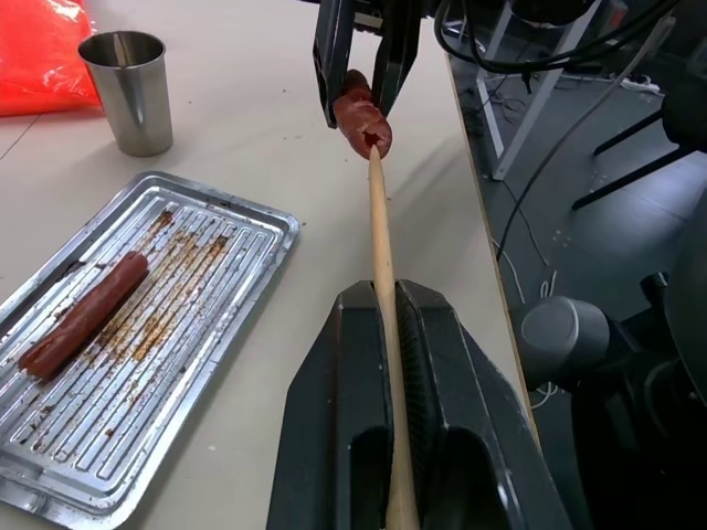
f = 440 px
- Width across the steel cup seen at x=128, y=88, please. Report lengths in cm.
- Around 5.4 centimetres, I'd say.
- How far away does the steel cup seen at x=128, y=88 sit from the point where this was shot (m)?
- It's 0.329 metres away.
